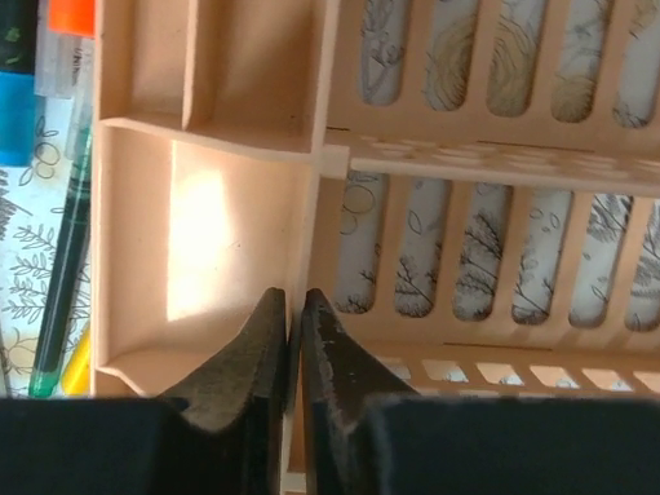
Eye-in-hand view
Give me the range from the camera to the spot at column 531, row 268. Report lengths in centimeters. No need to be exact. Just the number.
22

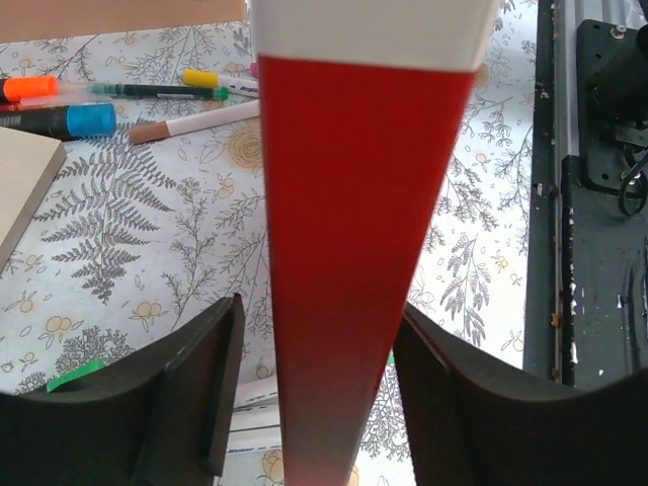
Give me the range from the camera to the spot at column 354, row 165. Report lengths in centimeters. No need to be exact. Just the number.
6

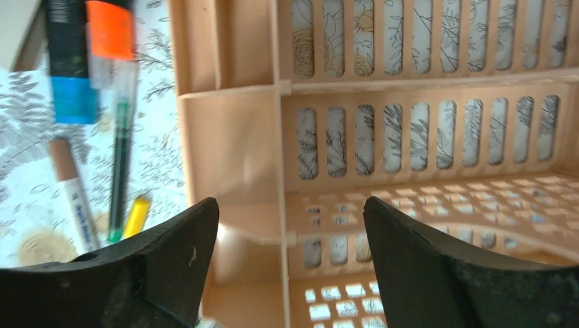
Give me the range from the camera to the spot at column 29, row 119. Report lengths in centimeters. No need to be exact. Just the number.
22

